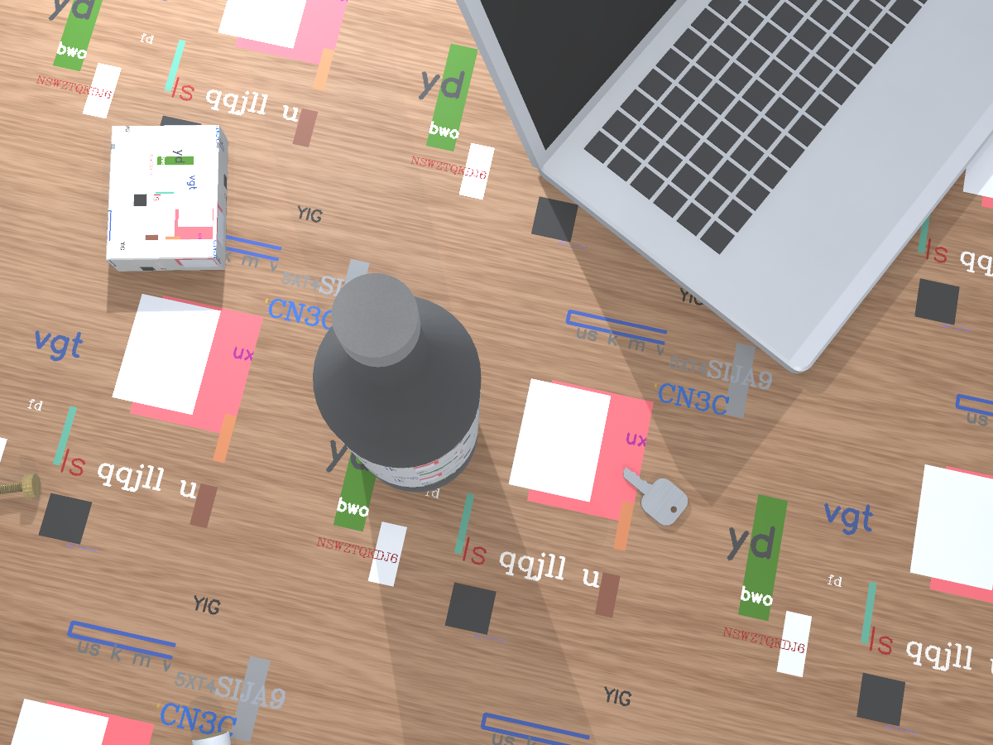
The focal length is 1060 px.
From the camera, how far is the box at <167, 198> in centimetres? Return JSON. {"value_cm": 65.9}
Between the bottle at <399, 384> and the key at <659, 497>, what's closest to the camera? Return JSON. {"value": "bottle"}
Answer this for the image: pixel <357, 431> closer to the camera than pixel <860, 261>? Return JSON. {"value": true}
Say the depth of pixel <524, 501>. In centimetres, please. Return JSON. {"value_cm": 65.5}
